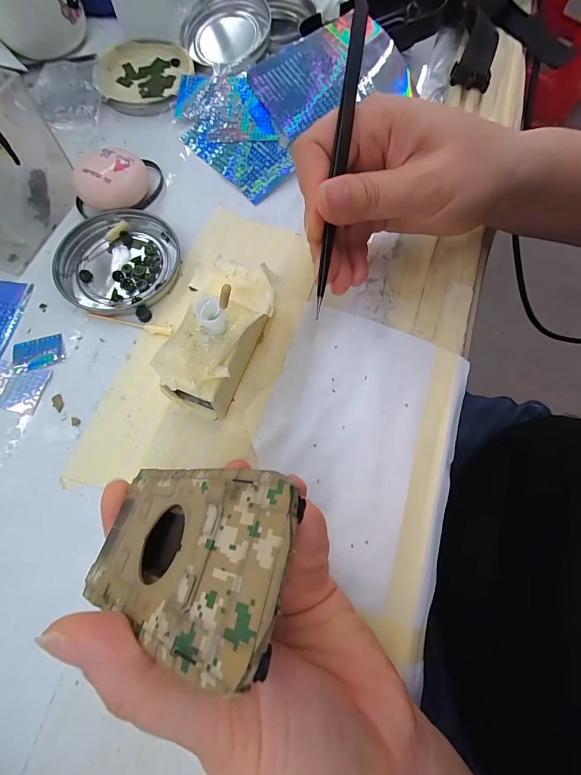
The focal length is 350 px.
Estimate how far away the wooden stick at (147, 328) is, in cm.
21.6
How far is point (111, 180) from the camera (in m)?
0.229
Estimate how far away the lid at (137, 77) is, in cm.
29.0
